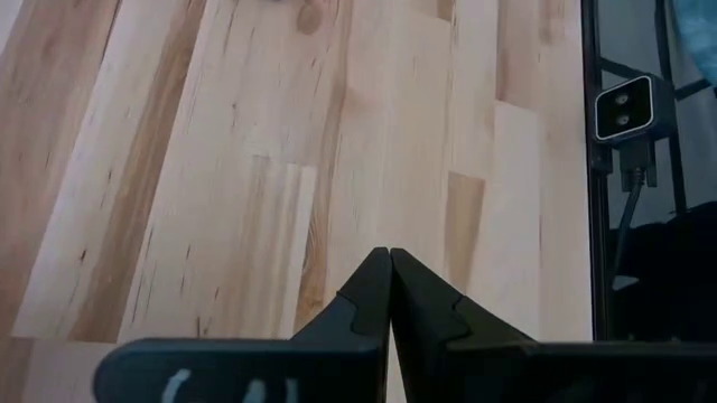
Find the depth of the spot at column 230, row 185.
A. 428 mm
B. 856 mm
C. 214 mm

C

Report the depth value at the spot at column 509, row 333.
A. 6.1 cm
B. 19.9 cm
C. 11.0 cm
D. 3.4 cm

A

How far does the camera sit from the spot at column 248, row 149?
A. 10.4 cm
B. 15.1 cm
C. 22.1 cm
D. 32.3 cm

C

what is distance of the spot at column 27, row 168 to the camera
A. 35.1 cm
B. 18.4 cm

B

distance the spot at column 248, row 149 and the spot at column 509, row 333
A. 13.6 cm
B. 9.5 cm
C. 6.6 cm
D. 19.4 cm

D

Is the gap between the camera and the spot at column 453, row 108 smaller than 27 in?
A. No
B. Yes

B

